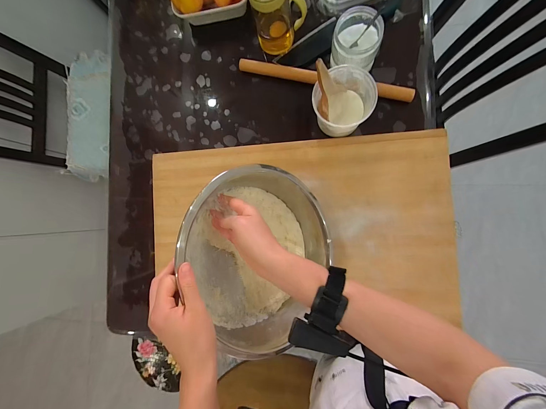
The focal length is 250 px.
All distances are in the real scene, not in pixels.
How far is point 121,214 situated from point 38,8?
1233 mm

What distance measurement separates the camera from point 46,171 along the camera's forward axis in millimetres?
1126

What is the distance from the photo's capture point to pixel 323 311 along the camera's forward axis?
0.28m

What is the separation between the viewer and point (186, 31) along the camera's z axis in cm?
64.2

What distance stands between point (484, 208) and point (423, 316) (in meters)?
1.41

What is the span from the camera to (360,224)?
53.0 cm

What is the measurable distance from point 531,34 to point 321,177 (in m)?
0.46

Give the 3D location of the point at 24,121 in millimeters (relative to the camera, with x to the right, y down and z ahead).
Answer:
(-962, -323, 961)

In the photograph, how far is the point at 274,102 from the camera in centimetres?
59.6

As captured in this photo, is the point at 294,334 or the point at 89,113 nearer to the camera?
the point at 294,334

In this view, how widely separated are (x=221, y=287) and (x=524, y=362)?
1.73 m

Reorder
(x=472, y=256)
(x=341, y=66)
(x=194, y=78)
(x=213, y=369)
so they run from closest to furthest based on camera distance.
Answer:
(x=213, y=369)
(x=341, y=66)
(x=194, y=78)
(x=472, y=256)

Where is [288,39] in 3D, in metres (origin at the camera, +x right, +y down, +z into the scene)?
(0.035, -0.377, 0.565)

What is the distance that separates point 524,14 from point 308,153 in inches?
18.54

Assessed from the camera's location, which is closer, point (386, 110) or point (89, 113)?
point (386, 110)

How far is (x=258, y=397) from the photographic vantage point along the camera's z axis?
0.74m

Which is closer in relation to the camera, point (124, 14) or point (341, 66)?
point (341, 66)

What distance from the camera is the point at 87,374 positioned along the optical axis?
5.122ft

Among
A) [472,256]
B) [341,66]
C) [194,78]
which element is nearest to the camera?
[341,66]

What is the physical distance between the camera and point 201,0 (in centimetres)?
55.4

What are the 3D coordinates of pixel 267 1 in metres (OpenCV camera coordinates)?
(-0.010, -0.377, 0.459)

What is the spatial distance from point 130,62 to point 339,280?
0.74 metres

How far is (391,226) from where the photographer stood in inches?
20.84
